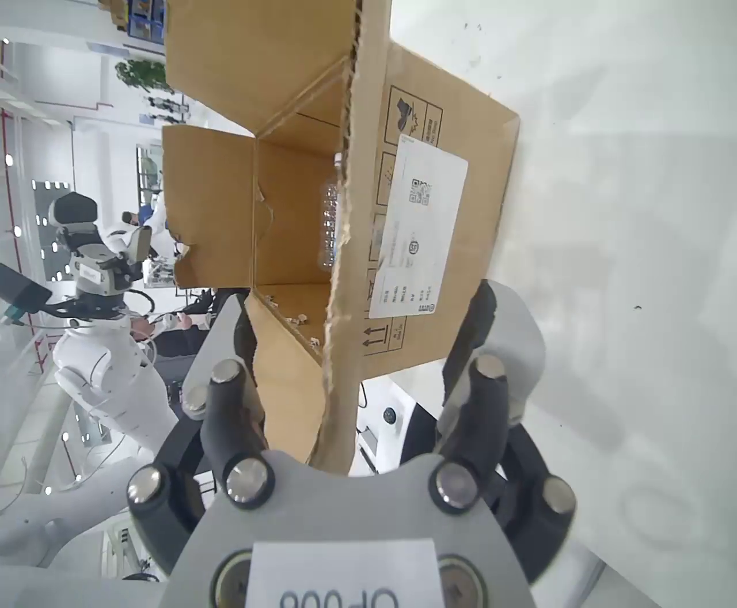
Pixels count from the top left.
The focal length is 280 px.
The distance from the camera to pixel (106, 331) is 38.9 cm.
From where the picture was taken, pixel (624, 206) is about 18.0 cm away.
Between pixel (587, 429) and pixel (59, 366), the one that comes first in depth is pixel (587, 429).
